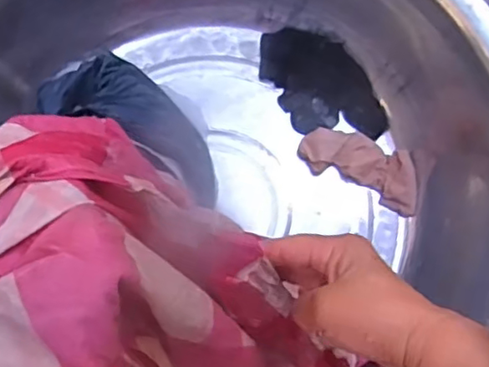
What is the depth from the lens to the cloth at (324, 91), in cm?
73.8
